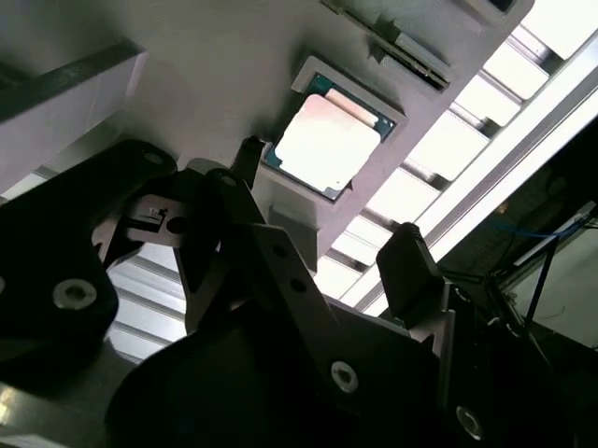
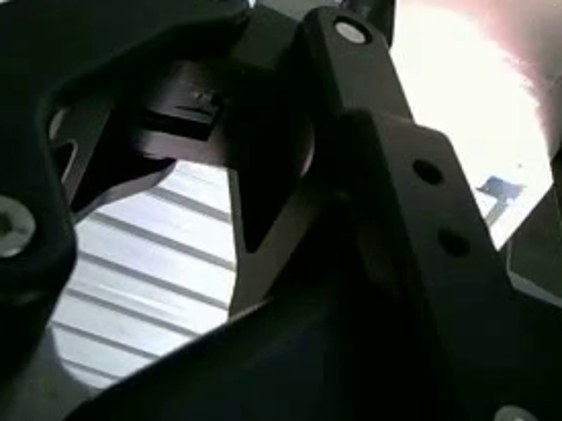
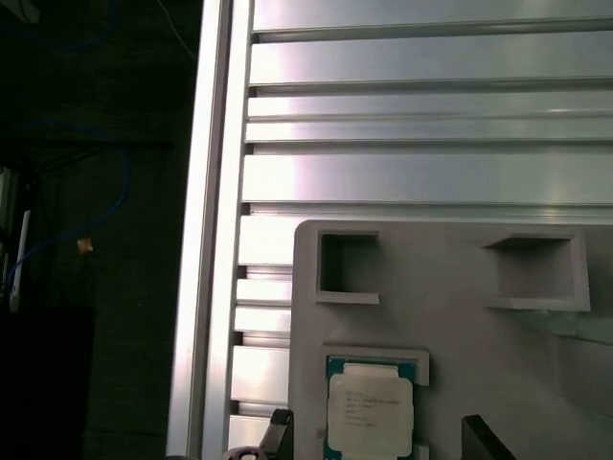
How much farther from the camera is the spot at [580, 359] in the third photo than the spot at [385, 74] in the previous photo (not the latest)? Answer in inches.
3.0 inches.
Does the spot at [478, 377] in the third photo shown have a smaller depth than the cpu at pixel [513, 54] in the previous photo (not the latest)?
No.
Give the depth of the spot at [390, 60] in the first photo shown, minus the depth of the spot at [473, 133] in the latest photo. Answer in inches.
-3.1 inches.
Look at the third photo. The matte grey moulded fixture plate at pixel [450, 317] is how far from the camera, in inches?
8.3 inches.
